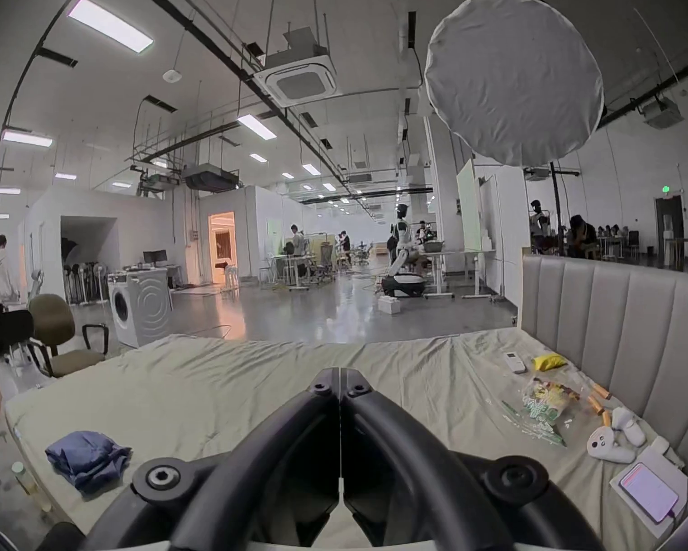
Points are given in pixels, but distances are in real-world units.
distance from pixel 227,181 to pixel 442,388 is roughly 7.89 metres
From the viewpoint of this photo, pixel 164,282 is 2.53 metres away.
In this image, the depth of pixel 227,181 is roughly 6.87 metres.
